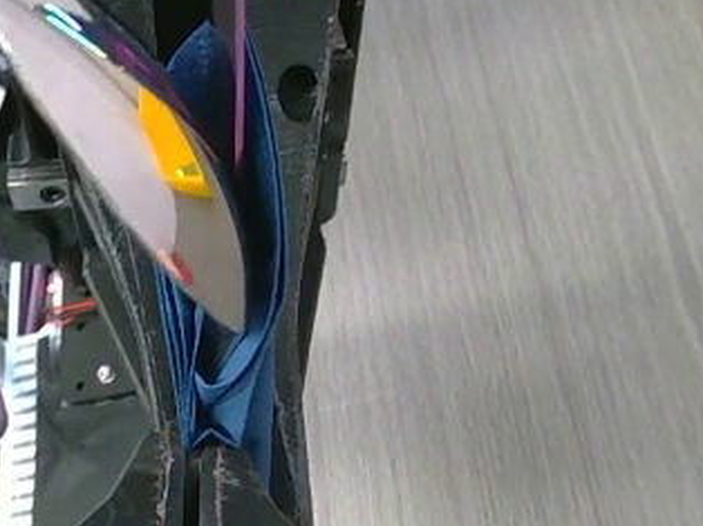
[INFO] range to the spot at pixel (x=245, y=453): 13.1 cm
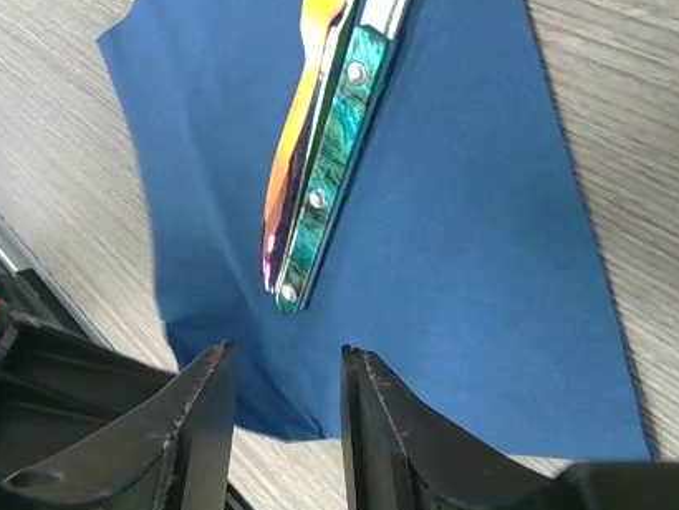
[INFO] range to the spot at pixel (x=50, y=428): 21.4 cm
